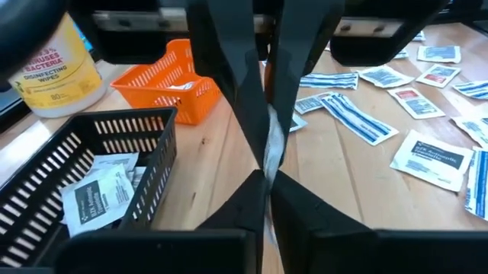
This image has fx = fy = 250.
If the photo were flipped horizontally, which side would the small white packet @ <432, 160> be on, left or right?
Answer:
left
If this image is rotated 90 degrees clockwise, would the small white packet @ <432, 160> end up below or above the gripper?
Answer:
below
